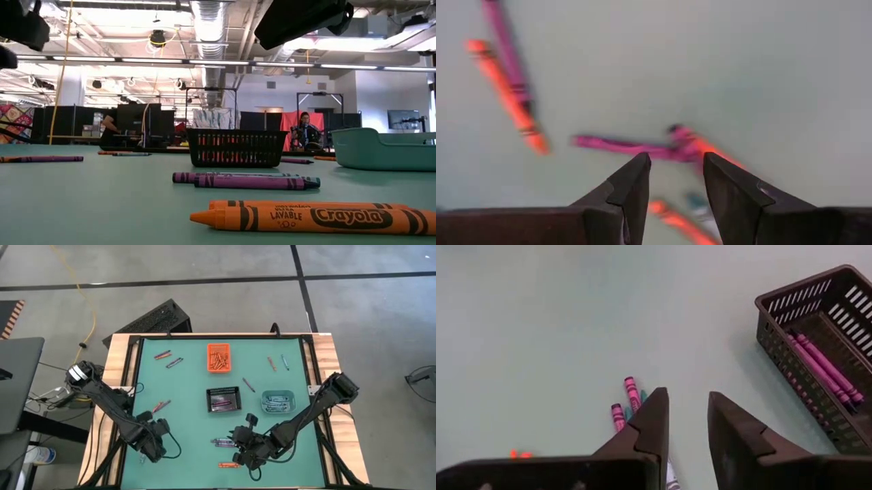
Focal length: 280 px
What's the camera's distance to the black basket located at (791, 301)? Answer: 24.8 cm
the spot at pixel (745, 476) or the spot at pixel (686, 279) nearer to camera Answer: The spot at pixel (745, 476)
What's the camera's distance to the spot at pixel (778, 329)? Answer: 21.9 cm
Depth to the spot at pixel (770, 392), please. Answer: 24.5 cm
What is the depth value of the spot at pixel (725, 388)? Answer: 24.8 cm
In three-dimensional space, how far apart are the black basket located at (791, 301) and the spot at pixel (745, 476)? Answer: 22.3 cm
From the camera, how far is the spot at pixel (563, 342)? Answer: 26.9 cm
Report the depth value at the spot at pixel (594, 381). Answer: 25.1 cm
